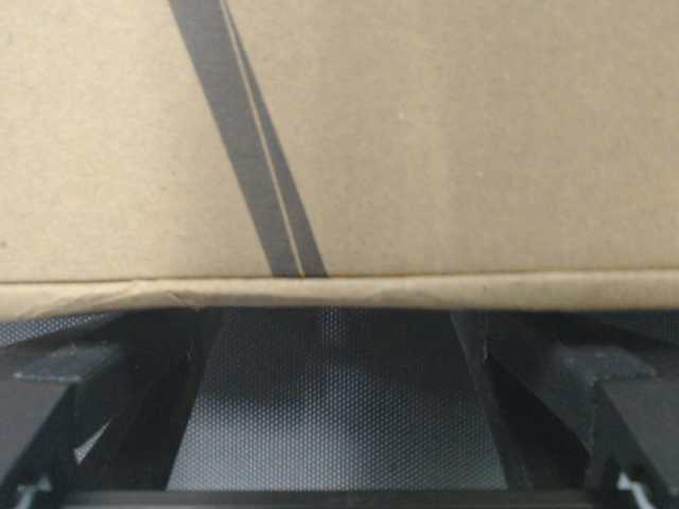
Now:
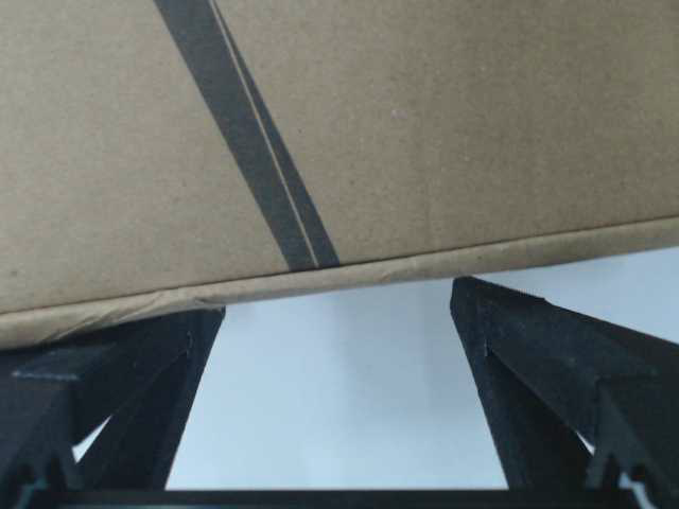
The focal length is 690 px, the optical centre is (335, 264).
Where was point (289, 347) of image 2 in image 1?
out of view
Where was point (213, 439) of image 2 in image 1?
out of view
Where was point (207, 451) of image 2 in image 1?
out of view
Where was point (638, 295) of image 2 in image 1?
out of view
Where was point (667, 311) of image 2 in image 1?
out of view
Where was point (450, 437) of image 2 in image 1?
out of view
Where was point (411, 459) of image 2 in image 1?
out of view
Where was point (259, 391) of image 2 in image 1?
out of view
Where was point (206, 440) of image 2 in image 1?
out of view
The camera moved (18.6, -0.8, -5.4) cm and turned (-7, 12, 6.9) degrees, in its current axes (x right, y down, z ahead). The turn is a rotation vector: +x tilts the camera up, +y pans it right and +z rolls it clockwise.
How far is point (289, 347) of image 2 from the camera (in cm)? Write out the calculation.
Match in image 1: out of view, so can't triangulate
Depth ≈ 26.7 cm
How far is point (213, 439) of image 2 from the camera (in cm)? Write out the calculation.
Match in image 1: out of view, so can't triangulate
Depth ≈ 26.8 cm
